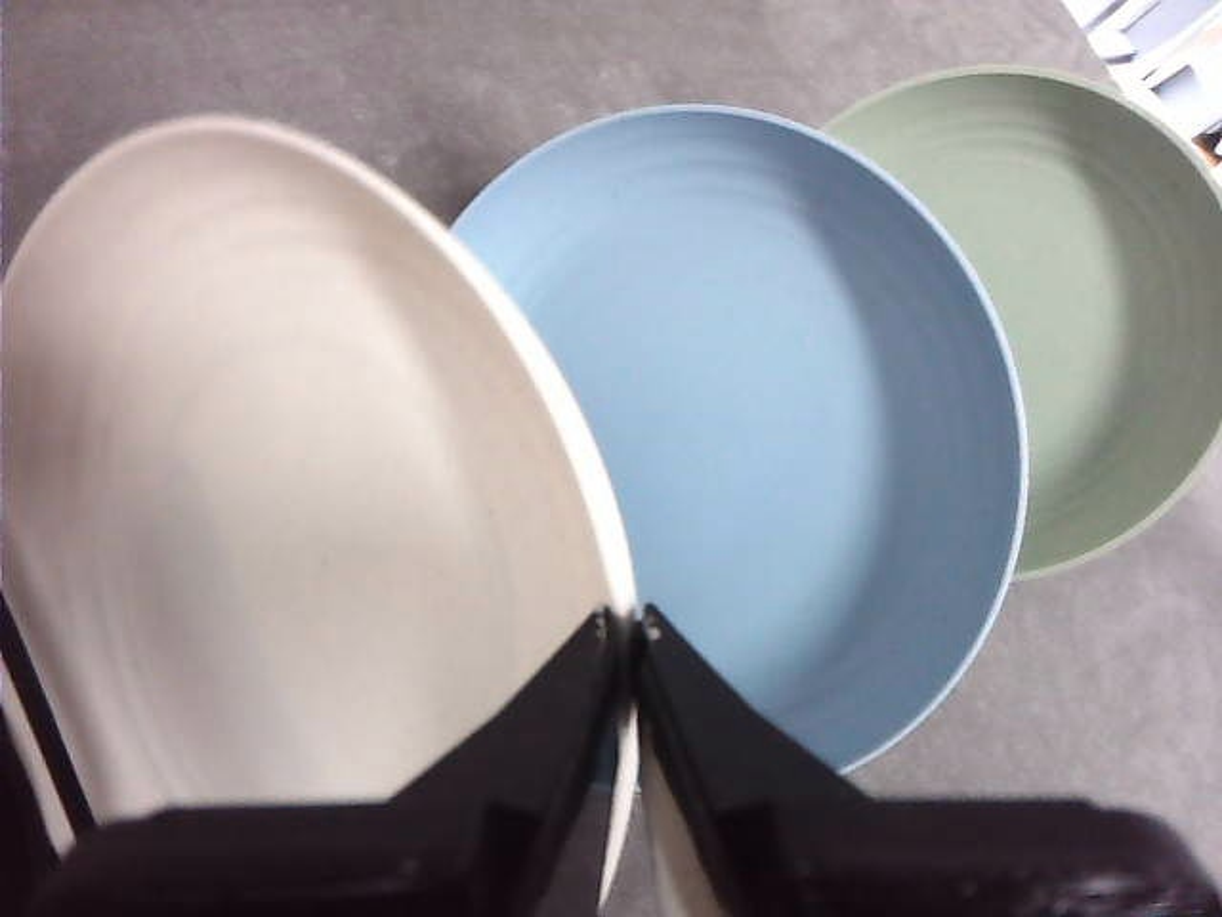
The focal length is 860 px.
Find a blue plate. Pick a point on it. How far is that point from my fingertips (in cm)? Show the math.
Where the fingertips would meet: pixel (624, 634), depth ≈ 13.3 cm
Blue plate: pixel (802, 423), depth ≈ 25.9 cm
Forward = object depth - fingertip depth = 25.9 - 13.3 = 12.6 cm
Right of the fingertips ≈ 5.3 cm
Down from the fingertips ≈ -3.8 cm
Distance = √(forward² + right² + down²) = √(12.6² + 5.3² + (-3.8)²) = 14.2 cm
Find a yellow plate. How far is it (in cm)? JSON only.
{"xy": [289, 480], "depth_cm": 18.6}
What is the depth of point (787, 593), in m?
0.264
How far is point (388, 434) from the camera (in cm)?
17.1
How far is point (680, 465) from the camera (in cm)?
28.0
